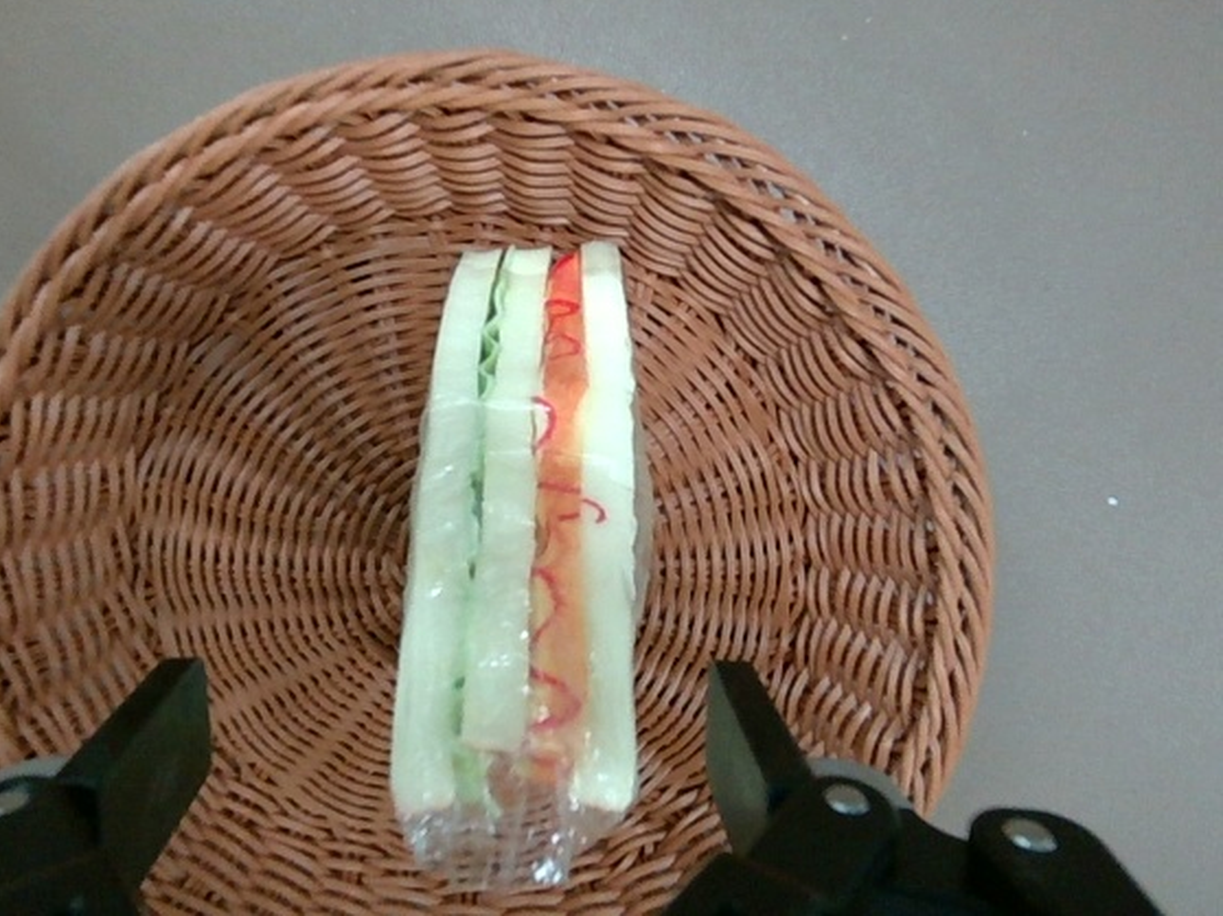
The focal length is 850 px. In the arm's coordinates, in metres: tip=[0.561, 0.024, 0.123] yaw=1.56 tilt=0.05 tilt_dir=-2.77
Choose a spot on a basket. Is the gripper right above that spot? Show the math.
Basket: pixel (130, 434)
Where the gripper would land: (464, 671)
Error right in the image ≈ -0.115 m
Error up in the image ≈ 0.031 m
Image right, in the arm's axes = (cos(yaw), sin(yaw)) = (cos(1.56), sin(1.56)) = (0.011, 1.000)
Image up, in the arm's axes = (-sin(yaw), cos(yaw)) = (-1.000, 0.011)
Move = error right * image right + error up * image up = -0.115 * (0.011, 1.000) + 0.031 * (-1.000, 0.011) = (-0.032, -0.115) m
Goal = tip + move = (0.561, 0.024) + (-0.032, -0.115) = (0.529, -0.091) m
Length of the move = sqrt((-0.032)^2 + (-0.115)^2) = 0.119 m
Lined up (within 0.02 m)? 0.119 >= 0.02, so no
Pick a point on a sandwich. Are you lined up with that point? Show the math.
Sandwich: pixel (518, 566)
Where the gripper would land: (464, 671)
Error right in the image ≈ 0.010 m
Error up in the image ≈ 0.015 m
Image right, in the arm's axes = (cos(yaw), sin(yaw)) = (cos(1.56), sin(1.56)) = (0.011, 1.000)
Image up, in the arm's axes = (-sin(yaw), cos(yaw)) = (-1.000, 0.011)
Move = error right * image right + error up * image up = 0.010 * (0.011, 1.000) + 0.015 * (-1.000, 0.011) = (-0.015, 0.010) m
Goal = tip + move = (0.561, 0.024) + (-0.015, 0.010) = (0.546, 0.034) m
Length of the move = sqrt((-0.015)^2 + 0.010^2) = 0.018 m
Lined up (within 0.02 m)? 0.018 < 0.02, so yes
